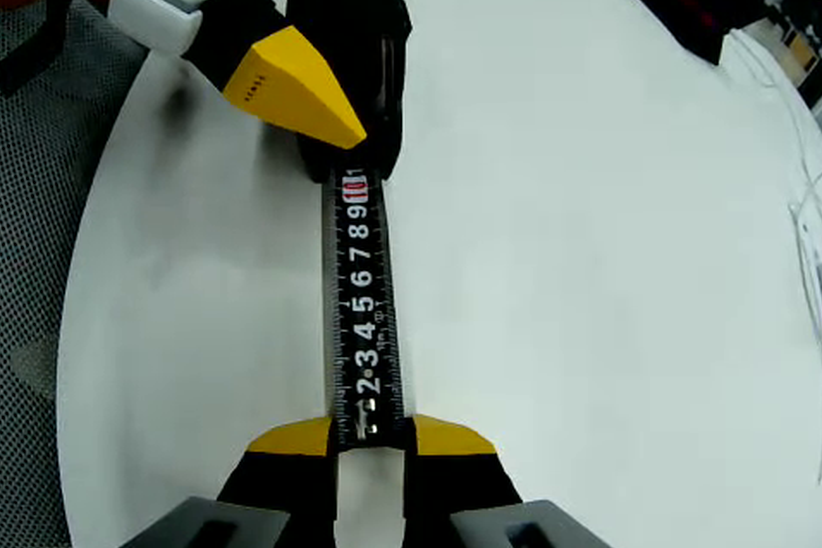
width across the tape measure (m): 0.022
